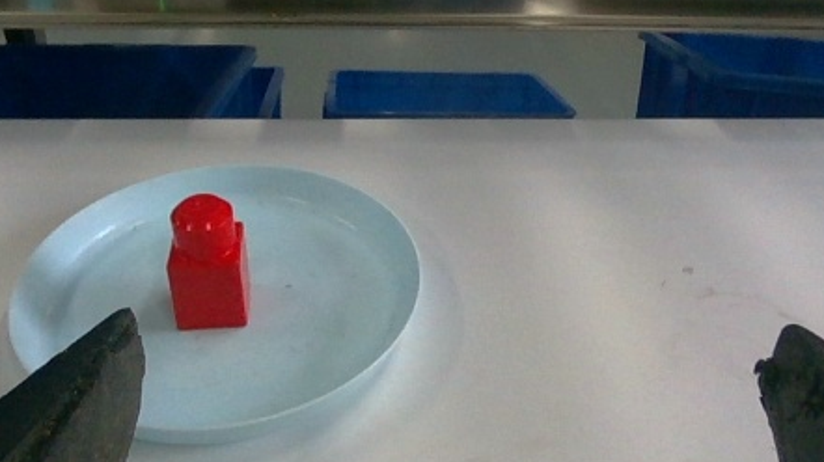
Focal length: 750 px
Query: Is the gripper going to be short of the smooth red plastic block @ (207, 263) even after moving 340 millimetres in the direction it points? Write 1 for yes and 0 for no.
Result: 0
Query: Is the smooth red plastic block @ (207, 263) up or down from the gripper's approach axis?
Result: It's down in the gripper's frame.
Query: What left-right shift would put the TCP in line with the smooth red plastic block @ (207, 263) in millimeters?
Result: Maybe 88 millimetres to the left.
